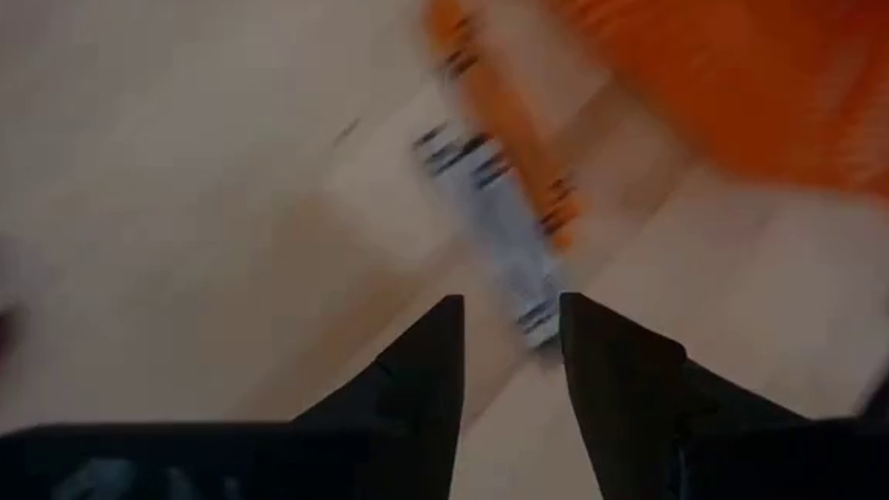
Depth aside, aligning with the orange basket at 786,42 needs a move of 120 millimeters right and 57 millimeters up.
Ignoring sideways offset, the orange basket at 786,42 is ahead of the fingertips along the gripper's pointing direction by 125 millimeters.
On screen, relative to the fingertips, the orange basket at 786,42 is higher.
